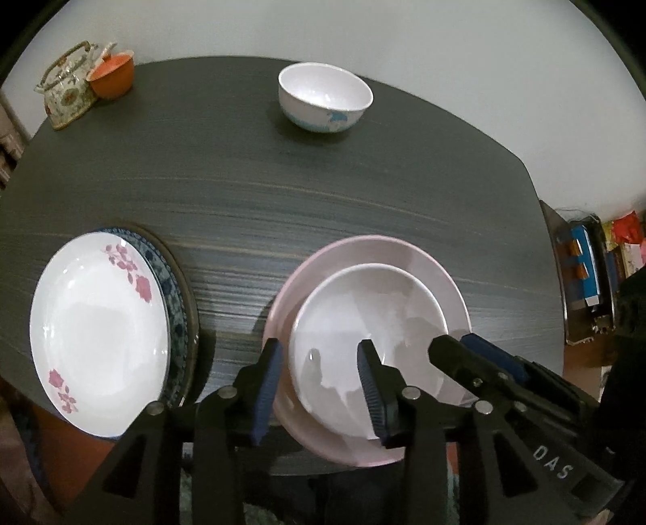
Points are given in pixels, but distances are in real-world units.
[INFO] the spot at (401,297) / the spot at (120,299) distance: 225 mm
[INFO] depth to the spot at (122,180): 197 mm
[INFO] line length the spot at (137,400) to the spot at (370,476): 237 mm
